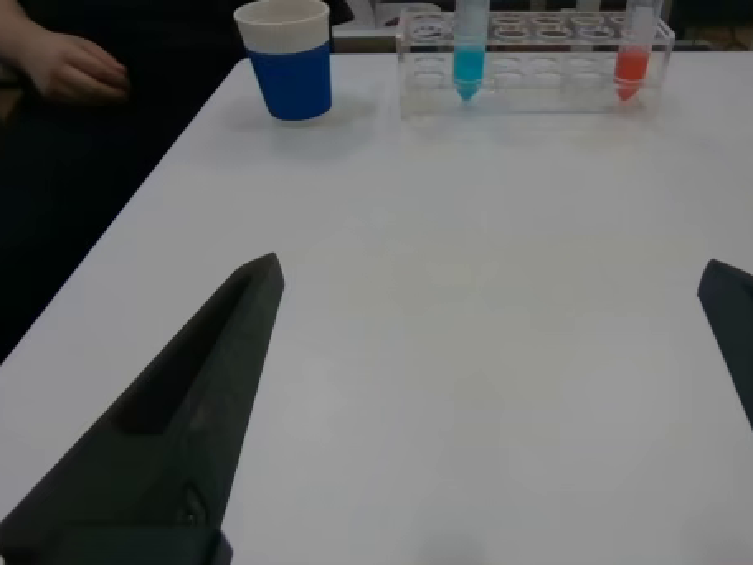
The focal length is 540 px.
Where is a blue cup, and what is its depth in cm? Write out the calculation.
Pixel: (279, 43)
Opposite edges: (252, 61), (329, 58)
Apparent size = sqrt((329 - 252)^2 + (61 - 58)^2) = 77 px
Real size: about 6.4 cm
Depth = focal length * real size / apparent size = 540 * 6.4 / 77 = 44.9 cm
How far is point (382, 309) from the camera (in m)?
0.32
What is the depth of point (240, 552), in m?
0.22
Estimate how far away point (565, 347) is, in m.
0.30
